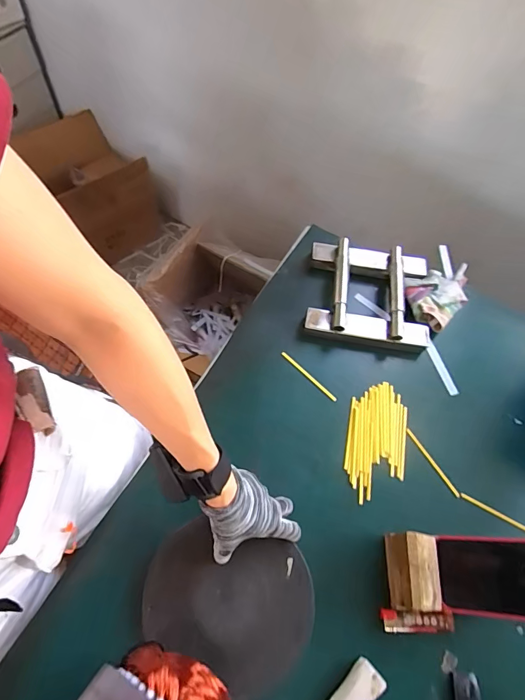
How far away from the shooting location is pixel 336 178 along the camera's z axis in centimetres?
119.5

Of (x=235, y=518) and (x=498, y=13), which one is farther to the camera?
(x=498, y=13)

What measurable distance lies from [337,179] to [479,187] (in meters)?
0.379

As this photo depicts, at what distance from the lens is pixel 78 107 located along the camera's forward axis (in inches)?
53.11

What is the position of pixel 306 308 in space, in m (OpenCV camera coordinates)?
(0.071, -0.065, 0.646)

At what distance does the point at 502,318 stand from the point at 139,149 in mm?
1252

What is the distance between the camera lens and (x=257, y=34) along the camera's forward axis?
3.711 ft

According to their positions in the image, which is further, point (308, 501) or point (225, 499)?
point (308, 501)

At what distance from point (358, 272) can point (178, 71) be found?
0.987m

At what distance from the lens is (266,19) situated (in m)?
1.089

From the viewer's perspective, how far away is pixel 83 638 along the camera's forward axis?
1.378 feet

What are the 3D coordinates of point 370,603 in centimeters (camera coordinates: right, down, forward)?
(13.0, 30.8, 46.7)

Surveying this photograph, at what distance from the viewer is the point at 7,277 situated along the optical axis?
221mm

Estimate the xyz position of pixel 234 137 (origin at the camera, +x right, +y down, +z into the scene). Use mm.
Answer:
(-93, -696, 1330)

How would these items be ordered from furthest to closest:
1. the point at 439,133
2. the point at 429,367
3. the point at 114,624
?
the point at 439,133 → the point at 429,367 → the point at 114,624

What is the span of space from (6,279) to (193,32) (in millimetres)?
1272

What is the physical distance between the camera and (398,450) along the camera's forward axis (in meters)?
0.561

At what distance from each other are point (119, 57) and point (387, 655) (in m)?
1.598

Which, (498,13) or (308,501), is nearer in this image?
(308,501)

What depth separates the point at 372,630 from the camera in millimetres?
450

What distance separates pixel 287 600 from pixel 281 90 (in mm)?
1291

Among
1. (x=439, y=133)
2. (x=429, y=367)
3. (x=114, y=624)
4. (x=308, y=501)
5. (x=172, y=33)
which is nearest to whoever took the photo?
(x=114, y=624)

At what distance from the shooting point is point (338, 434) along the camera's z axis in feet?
1.856
